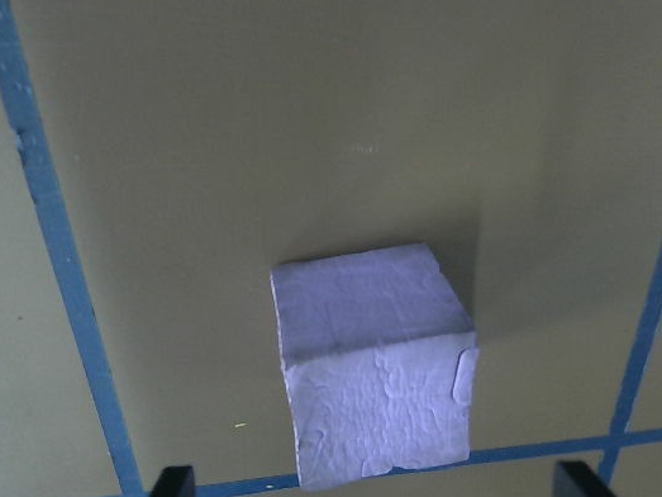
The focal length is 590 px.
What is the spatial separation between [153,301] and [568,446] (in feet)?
0.704

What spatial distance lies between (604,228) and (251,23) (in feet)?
0.509

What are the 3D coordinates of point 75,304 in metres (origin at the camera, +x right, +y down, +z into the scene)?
(-0.097, 0.021, 0.220)

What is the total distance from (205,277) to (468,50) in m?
0.123

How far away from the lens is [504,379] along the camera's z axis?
26.5 centimetres

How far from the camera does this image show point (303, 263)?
0.222 meters

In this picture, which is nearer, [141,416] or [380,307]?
[380,307]

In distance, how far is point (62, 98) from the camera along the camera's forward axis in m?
0.185

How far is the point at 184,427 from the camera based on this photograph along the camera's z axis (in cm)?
25.6

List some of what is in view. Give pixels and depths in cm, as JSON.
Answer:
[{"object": "purple block", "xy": [377, 379], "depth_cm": 17.7}]

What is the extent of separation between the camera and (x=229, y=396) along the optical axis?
0.822 ft

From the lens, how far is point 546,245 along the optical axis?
0.764ft

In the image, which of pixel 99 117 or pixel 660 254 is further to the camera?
pixel 660 254

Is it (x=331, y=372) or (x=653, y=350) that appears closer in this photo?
(x=331, y=372)

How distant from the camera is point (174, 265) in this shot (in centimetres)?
21.8

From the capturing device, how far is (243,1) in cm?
17.9

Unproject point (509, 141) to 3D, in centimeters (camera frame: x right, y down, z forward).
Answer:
(6.4, -3.8, 21.0)

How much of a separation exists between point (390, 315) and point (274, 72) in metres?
0.086
